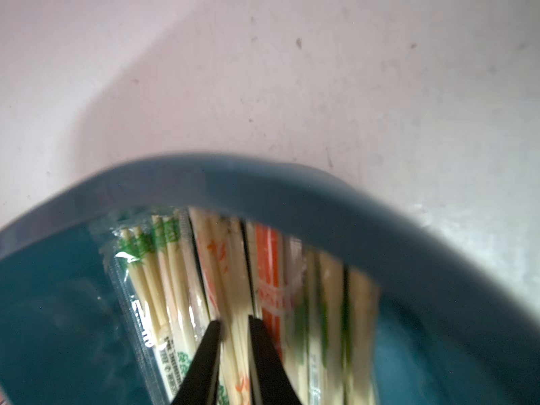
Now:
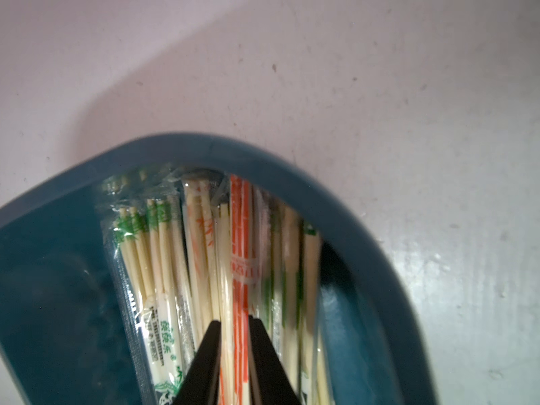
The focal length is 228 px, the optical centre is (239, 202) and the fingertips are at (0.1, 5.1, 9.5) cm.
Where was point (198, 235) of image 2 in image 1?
[212, 263]
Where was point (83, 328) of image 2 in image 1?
[100, 355]
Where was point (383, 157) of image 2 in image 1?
[454, 149]
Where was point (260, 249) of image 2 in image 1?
[292, 274]
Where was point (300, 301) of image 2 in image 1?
[346, 337]
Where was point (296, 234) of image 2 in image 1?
[338, 261]
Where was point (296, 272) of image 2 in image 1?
[340, 304]
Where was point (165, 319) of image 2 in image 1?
[182, 350]
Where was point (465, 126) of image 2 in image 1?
out of view
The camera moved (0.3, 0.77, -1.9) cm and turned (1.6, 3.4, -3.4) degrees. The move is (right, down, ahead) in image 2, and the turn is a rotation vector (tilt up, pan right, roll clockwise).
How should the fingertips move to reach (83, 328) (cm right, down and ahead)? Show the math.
Match in image 1: (100, 355)
Lens distortion: small
With the camera's turn undone = (100, 355) rotated by (-1.6, -3.4, 3.4) degrees = (68, 361)
Disparity in y = 361 − 328 = 33 px
Pixels from centre = 361 − 202 = 159 px
Depth = (focal length × move down − pixels from centre × move ahead) ÷ disparity = (228 × 0.77 − 159 × (-1.9)) ÷ 33 = (175.56 − (-302.1)) ÷ 33 = 477.66 ÷ 33 = 14.5 cm
Right of the camera ≈ -9.9 cm
Down from the camera ≈ 7.5 cm
From the fingertips = (right, down, depth) − fingertips = (-9.9, 7.5, 14.5) − (0.1, 5.1, 9.5) = (-10.0, 2.4, 5.0) cm
Would closing now pinch that exact spot? no
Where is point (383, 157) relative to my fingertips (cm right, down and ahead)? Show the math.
Match in image 1: (454, 149)
Lens distortion: small
With the camera's turn undone = (454, 149) rotated by (-1.6, -3.4, 3.4) degrees = (431, 170)
Disparity in x = 431 − 383 = 48 px
Pixels from centre = 431 − 239 = 192 px
Depth = (focal length × move right − pixels from centre × move ahead) ÷ disparity = (228 × 0.3 − 192 × (-1.9)) ÷ 48 = (68.4 − (-364.8)) ÷ 48 = 433.2 ÷ 48 = 9.0 cm
Right of the camera = (x − centre x) × depth ÷ focal length = (383 − 239) × 9.0 ÷ 228 = 5.7 cm
Down from the camera = (y − centre y) × depth ÷ focal length = (157 − 202) × 9.0 ÷ 228 = -1.8 cm
From the fingertips = (right, down, depth) − fingertips = (5.7, -1.8, 9.0) − (0.1, 5.1, 9.5) = (5.6, -6.9, -0.5) cm
Would closing now pinch that exact spot? no
